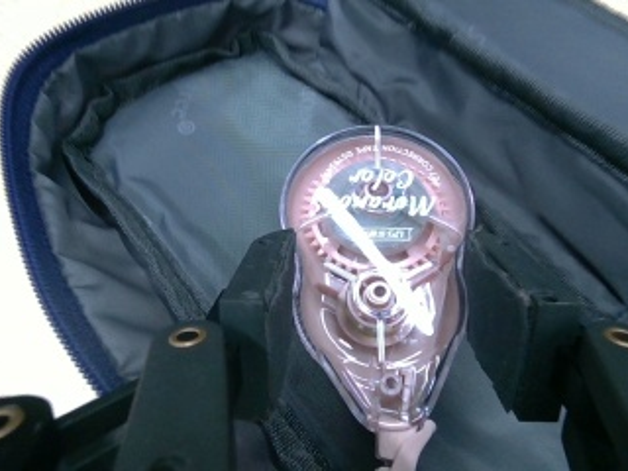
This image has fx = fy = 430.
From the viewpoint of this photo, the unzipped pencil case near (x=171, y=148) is 16.2 cm away.
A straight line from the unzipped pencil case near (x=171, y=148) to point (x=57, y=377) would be 8.6 cm long.
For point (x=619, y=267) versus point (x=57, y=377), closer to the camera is point (x=619, y=267).
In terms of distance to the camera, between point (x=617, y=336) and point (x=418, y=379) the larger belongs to point (x=418, y=379).
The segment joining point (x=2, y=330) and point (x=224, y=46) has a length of 13.3 cm.
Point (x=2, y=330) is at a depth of 15.1 cm.
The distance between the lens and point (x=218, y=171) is 15.8 cm.
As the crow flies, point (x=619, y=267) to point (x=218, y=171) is 13.3 cm.
